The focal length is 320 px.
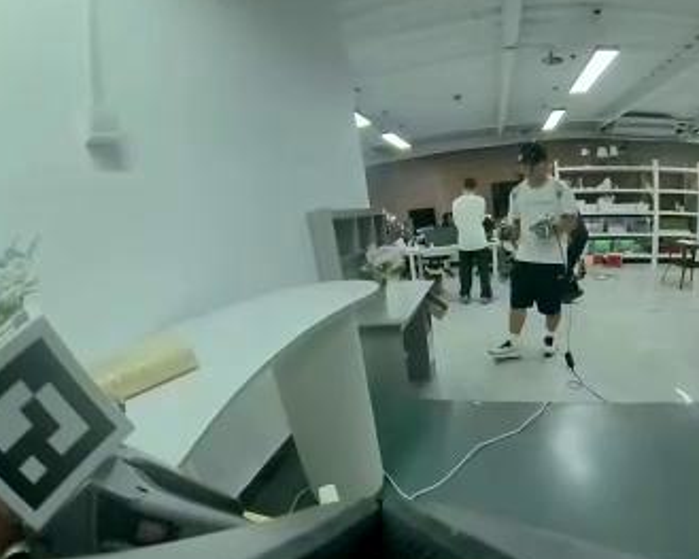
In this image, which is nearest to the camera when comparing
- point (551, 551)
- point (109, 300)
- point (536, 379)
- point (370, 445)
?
point (551, 551)

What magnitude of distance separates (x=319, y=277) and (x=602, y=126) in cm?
589.3

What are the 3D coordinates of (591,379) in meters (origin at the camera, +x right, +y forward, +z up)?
(1.669, 1.766, -0.632)

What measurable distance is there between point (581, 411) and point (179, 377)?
1.57 meters

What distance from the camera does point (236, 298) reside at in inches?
45.68

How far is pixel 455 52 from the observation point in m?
2.85

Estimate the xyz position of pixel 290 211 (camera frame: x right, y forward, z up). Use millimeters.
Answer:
(-281, 1535, 325)

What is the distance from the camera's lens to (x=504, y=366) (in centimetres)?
220.0

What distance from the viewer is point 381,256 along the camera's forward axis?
5.073 feet

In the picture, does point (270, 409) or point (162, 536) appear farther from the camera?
point (270, 409)

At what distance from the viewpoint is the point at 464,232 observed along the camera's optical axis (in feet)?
12.57

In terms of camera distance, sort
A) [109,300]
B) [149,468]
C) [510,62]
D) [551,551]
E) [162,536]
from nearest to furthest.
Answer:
1. [551,551]
2. [162,536]
3. [149,468]
4. [109,300]
5. [510,62]

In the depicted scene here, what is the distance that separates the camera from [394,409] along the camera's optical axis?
1.53 meters

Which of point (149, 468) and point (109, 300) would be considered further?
point (109, 300)

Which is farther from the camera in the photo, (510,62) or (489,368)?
(510,62)

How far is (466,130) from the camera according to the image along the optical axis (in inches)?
193.31

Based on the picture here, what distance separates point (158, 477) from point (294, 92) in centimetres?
184.9

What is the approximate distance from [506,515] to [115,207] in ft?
4.79

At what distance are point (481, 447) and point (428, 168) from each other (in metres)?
4.86

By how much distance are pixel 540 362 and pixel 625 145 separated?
500.3cm

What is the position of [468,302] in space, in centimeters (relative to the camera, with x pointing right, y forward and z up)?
(151.6, 391.2, -27.0)

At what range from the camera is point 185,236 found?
98.6 cm

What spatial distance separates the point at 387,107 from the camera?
4.45m
